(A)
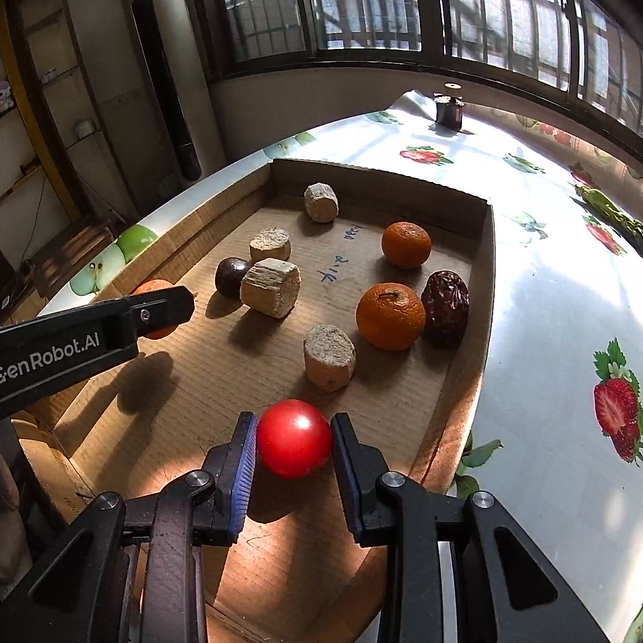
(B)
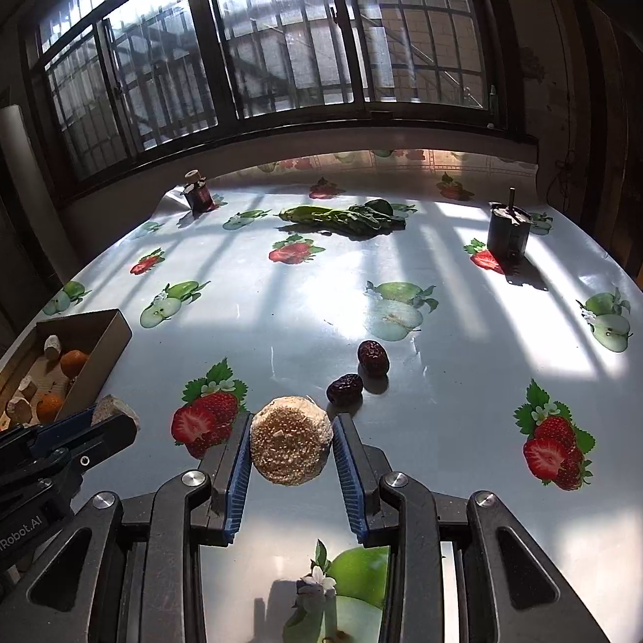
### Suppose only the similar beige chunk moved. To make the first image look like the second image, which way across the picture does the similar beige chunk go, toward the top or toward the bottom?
Toward the bottom.

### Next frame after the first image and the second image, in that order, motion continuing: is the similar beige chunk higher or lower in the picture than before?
Lower.

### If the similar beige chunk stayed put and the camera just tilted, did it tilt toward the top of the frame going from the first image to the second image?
Yes.

